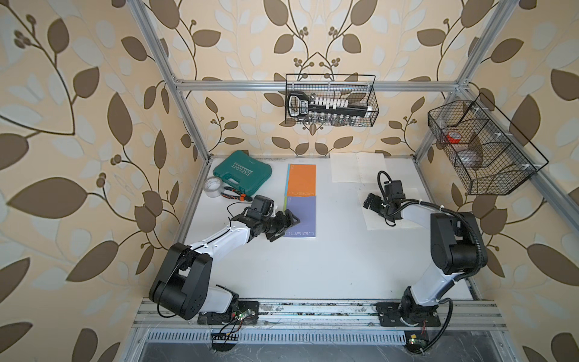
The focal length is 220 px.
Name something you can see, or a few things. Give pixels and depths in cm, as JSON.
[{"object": "clear tape roll", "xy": [213, 186], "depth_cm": 110.3}, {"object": "green plastic tool case", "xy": [238, 171], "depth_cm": 110.6}, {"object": "orange black pliers", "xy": [241, 197], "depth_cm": 105.1}]
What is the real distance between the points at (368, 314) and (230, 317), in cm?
45.9
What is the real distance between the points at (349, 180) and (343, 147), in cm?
20.1
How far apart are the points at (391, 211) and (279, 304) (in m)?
0.505
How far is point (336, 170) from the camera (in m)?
1.175
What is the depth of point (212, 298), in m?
0.554
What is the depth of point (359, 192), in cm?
107.3
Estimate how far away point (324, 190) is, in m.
1.077
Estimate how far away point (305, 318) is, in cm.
74.8
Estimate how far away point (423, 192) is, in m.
1.086
